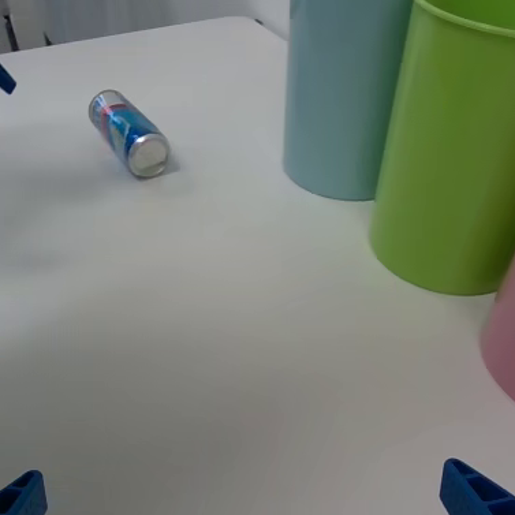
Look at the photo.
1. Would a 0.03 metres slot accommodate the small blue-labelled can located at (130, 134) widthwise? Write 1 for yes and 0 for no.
0
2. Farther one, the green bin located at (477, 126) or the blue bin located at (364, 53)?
the blue bin
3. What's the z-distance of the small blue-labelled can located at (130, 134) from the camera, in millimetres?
562 millimetres
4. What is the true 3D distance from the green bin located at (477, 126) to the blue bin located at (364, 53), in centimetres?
14.4 centimetres
